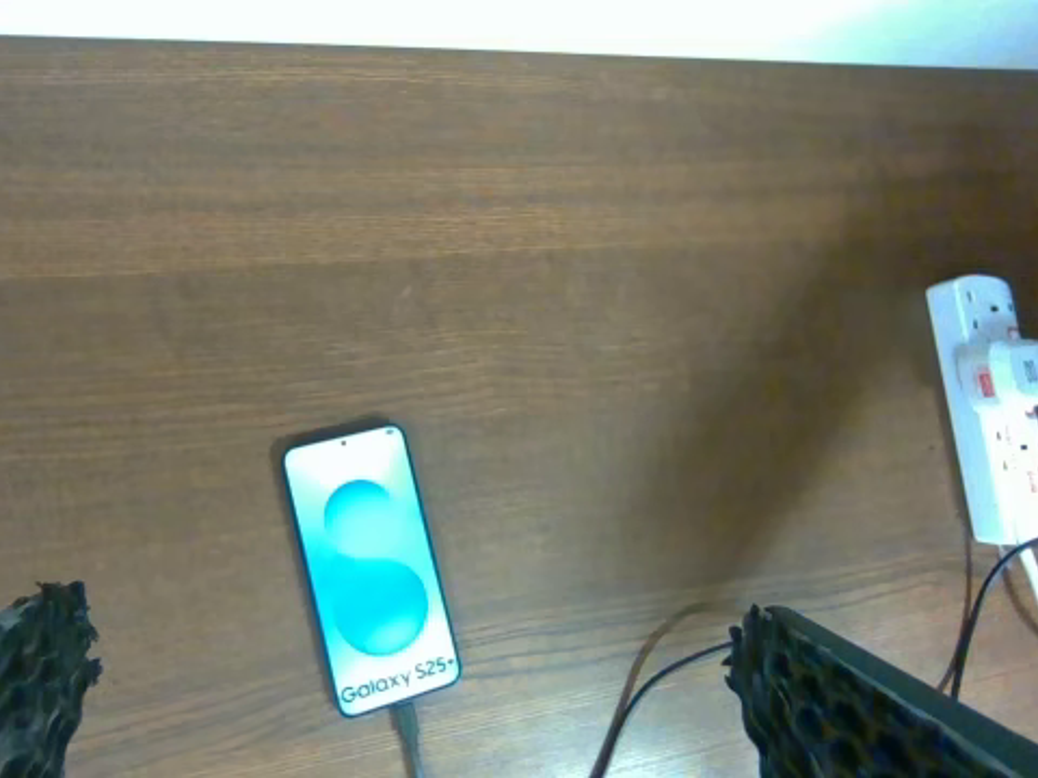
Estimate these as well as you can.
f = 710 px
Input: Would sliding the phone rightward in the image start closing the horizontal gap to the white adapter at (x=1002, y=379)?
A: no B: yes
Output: B
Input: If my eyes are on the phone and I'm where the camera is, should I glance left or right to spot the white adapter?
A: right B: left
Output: A
